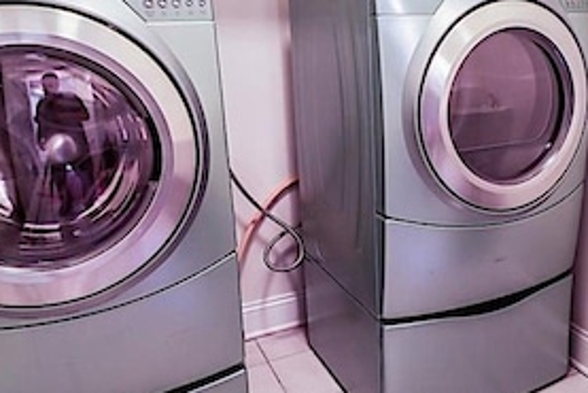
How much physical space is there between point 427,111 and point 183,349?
2.45 feet

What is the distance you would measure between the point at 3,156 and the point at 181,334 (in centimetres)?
48

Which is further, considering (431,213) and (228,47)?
(228,47)

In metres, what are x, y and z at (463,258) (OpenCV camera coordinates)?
(0.45, 0.16, 1.67)

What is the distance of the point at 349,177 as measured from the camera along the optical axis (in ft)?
5.77

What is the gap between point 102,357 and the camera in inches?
55.9

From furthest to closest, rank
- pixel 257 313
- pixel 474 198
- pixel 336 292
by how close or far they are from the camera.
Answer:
pixel 257 313 → pixel 336 292 → pixel 474 198

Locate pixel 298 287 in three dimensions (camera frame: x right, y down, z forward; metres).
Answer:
(0.03, 0.34, 2.48)

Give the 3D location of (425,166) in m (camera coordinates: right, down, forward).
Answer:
(0.32, -0.07, 1.54)

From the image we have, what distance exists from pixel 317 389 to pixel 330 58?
1.03 m

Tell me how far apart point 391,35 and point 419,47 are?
0.07 m

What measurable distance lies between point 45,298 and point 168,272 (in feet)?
0.71

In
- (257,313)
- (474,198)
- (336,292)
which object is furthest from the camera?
(257,313)

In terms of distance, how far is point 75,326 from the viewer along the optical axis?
138cm

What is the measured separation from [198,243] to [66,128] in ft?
1.07

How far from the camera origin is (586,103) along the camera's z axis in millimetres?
1657

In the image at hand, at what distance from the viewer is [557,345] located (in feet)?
6.28

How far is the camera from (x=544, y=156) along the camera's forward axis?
169 cm

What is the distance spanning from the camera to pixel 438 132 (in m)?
1.52

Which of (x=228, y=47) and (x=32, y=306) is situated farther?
(x=228, y=47)

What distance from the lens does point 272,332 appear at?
2472 millimetres

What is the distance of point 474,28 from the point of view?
1494mm

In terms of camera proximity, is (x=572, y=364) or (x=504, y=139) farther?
(x=572, y=364)
